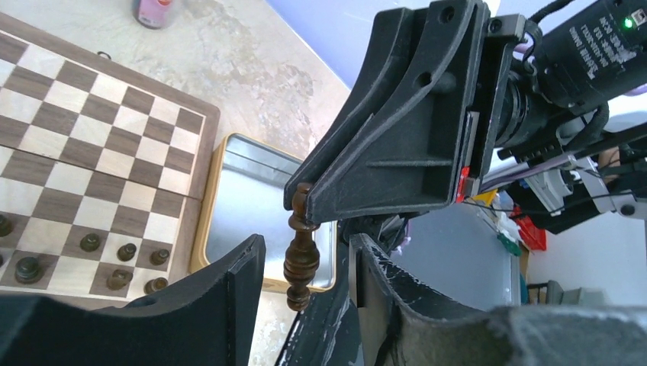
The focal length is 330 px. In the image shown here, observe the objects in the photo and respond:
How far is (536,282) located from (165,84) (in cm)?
290.6

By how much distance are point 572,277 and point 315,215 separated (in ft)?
9.54

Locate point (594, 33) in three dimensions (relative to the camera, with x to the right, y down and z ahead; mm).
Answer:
(145, -83, 176)

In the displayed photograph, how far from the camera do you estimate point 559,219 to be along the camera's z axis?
139.5 centimetres

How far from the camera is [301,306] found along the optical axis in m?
0.16

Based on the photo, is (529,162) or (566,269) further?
(566,269)

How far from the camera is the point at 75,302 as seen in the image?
11.29 inches

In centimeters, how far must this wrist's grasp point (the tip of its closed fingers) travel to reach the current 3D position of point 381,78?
8.8

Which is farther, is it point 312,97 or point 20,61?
point 312,97

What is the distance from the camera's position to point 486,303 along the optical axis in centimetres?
75.0

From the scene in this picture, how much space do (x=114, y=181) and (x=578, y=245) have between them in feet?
10.19

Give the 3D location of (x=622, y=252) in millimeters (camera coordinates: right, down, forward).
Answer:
(2031, 459, 2237)

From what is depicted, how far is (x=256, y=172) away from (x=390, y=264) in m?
0.41

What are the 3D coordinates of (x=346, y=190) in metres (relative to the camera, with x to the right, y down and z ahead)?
(0.008, 0.002, 0.145)

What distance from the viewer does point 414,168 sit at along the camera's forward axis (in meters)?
0.17

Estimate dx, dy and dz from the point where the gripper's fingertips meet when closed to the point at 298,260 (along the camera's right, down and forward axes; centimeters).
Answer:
(-0.6, 0.9, 0.3)

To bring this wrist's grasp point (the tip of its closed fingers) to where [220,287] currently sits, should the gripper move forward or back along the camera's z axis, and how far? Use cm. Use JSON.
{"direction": "back", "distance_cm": 6.2}

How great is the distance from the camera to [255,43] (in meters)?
0.59

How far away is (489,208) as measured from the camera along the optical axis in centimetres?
87.9

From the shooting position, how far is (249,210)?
457 mm

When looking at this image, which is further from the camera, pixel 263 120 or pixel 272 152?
pixel 263 120

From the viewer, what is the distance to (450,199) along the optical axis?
16.8cm

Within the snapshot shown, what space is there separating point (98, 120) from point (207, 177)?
13.0 centimetres

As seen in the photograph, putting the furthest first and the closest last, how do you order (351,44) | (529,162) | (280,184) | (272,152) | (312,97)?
1. (351,44)
2. (312,97)
3. (280,184)
4. (272,152)
5. (529,162)

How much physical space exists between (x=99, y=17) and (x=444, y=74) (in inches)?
18.67

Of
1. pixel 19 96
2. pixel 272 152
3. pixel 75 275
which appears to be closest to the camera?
pixel 75 275

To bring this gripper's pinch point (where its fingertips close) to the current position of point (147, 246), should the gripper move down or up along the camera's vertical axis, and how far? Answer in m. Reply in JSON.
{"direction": "down", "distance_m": 0.038}
